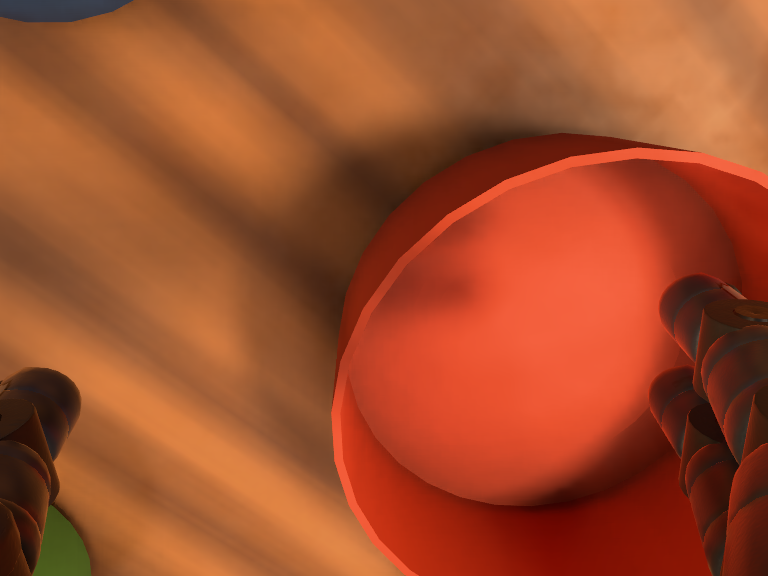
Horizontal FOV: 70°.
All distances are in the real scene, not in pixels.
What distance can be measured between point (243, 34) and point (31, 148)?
7.7 centimetres

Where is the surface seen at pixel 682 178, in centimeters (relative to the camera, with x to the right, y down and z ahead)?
(9.9, -3.6, 18.0)

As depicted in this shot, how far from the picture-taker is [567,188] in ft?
0.591

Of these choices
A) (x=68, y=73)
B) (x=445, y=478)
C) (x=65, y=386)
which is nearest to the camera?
(x=65, y=386)

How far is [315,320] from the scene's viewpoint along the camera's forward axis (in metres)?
0.197

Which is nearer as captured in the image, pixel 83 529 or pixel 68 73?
pixel 68 73

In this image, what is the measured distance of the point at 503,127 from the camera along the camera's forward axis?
0.580ft

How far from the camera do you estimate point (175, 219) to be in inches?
7.19

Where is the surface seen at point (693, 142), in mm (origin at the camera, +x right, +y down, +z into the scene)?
(102, -48, 181)

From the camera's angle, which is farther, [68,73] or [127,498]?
[127,498]

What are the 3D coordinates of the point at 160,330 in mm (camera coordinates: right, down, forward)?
(-80, 15, 196)

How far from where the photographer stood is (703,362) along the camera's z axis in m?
0.097

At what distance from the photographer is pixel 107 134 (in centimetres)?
17.3

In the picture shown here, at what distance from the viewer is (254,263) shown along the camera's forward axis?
18.9cm

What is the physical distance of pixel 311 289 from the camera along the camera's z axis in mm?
193

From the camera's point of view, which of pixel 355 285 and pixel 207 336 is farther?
pixel 207 336

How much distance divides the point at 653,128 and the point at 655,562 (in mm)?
147

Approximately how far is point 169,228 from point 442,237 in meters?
0.092

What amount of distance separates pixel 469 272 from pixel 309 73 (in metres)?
0.083

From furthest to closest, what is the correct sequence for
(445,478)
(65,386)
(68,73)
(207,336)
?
(445,478) → (207,336) → (68,73) → (65,386)

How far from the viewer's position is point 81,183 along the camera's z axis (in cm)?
17.8

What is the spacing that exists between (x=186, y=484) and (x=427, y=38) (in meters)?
0.188

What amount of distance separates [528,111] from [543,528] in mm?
155
